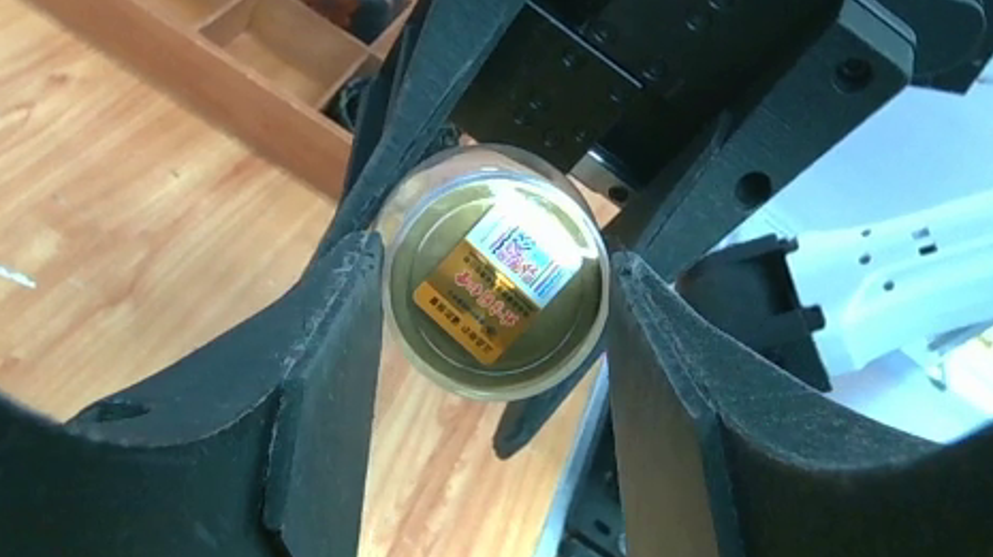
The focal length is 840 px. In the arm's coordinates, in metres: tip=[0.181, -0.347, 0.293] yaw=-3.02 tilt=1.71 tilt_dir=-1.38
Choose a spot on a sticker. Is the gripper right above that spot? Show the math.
Sticker: pixel (515, 261)
Spot straight below the gripper: (497, 264)
Offset right in the image ≈ -0.001 m
Offset up in the image ≈ -0.006 m
Image right, in the arm's axes = (cos(yaw), sin(yaw)) = (cos(-3.02), sin(-3.02)) = (-0.993, -0.121)
Image up, in the arm's axes = (-sin(yaw), cos(yaw)) = (0.121, -0.993)
Move = offset right × image right + offset up × image up = -0.001 × (-0.993, -0.121) + (-0.006) × (0.121, -0.993) = (0.000, 0.006) m
Goal = tip + move = (0.181, -0.347) + (0.000, 0.006) = (0.181, -0.341) m
Distance to move = √(0.000² + 0.006²) = 0.006 m
Lined up (within 0.02 m)? 0.006 < 0.02, so yes
